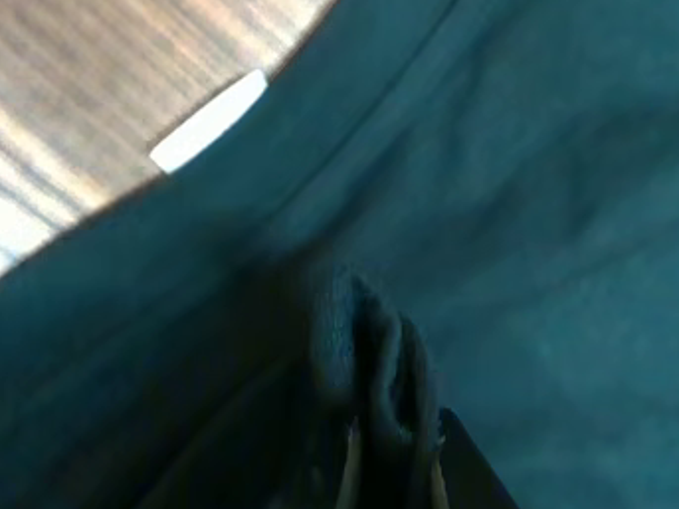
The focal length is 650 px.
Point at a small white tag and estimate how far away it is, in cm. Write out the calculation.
Position in the image: (218, 115)
Endpoints: (159, 163), (263, 78)
Span in the image = sqrt((263 - 159)^2 + (163 - 78)^2) = 134 px
Actual span ≈ 2.8 cm
Distance from the camera = focal length * actual span / span in the image = 650 * 2.8 / 134 = 13.6 cm
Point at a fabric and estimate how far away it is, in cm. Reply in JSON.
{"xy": [640, 119], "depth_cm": 16.0}
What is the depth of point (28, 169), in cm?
12.5
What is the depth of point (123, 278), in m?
0.130
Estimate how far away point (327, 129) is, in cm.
14.0
